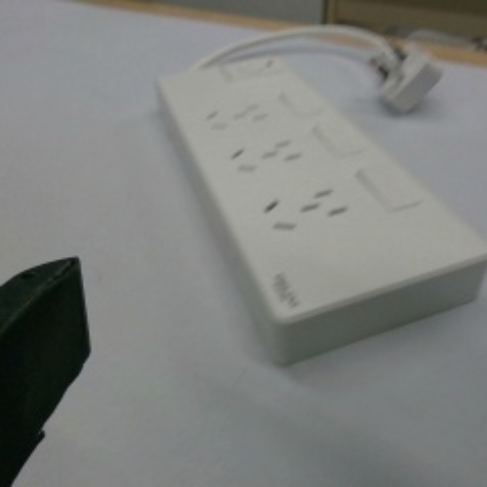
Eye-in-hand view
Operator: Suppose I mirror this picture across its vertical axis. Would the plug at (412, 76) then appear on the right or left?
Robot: Left.
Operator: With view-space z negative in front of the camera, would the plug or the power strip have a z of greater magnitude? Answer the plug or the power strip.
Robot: The plug.
